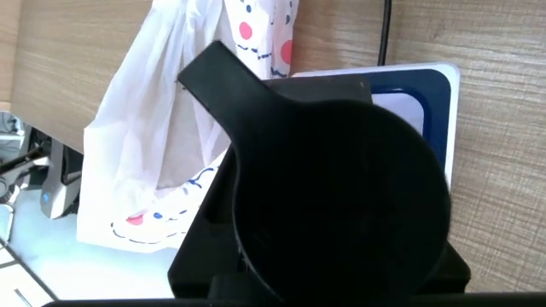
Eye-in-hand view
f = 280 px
### If you stretched a string from the barcode scanner at (427, 89) straight to the shopping bag at (158, 170), how long would it be? Answer in a sentence.
The estimated distance from the shopping bag at (158, 170) to the barcode scanner at (427, 89) is 27.4 cm.

### camera to the spot at pixel (499, 67) longer than camera to the barcode scanner at (427, 89)?
yes

### distance camera the shopping bag at (158, 170)
Answer in a sentence.
The camera is separated from the shopping bag at (158, 170) by 31.4 cm.

### If you stretched a string from the spot at pixel (495, 48) straight to the spot at pixel (134, 225), how long would it be? Answer in a sentence.
The straight-line distance between the spot at pixel (495, 48) and the spot at pixel (134, 225) is 26.4 cm.

### the depth at the spot at pixel (134, 225)? Answer in a sentence.
The distance between the lens and the spot at pixel (134, 225) is 18.5 cm.

